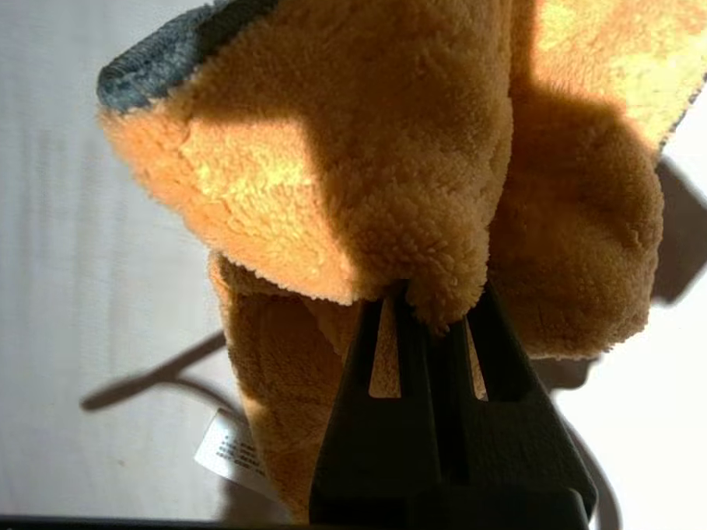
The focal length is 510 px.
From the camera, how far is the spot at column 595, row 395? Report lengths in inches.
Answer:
7.0 inches.
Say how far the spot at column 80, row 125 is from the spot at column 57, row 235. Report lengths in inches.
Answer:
1.7 inches.
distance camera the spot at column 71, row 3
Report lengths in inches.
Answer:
6.3 inches.
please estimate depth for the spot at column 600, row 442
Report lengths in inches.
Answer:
7.2 inches.
